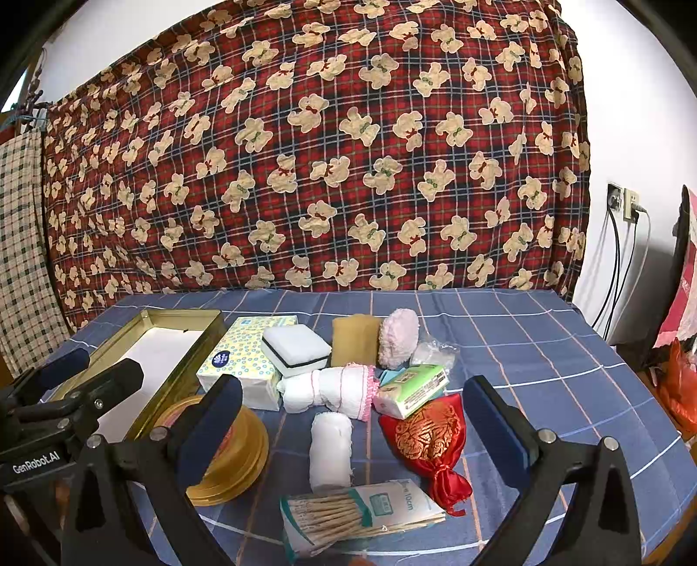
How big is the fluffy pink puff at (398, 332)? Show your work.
Real span ≈ 7.1 cm
Endpoints: (397, 367), (400, 308)
Apparent span = √((400 - 397)² + (367 - 308)²) = 59 px
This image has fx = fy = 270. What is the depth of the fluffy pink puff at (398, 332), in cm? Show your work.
Distance = focal length × real span / apparent span = 270 × 7.1 / 59 = 32.5 cm
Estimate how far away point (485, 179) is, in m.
0.432
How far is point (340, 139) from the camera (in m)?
0.418
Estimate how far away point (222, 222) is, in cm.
48.4
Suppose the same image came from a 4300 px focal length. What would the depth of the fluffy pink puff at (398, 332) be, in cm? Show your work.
Distance = focal length × real span / apparent span = 4300 × 7.1 / 59 = 517.5 cm
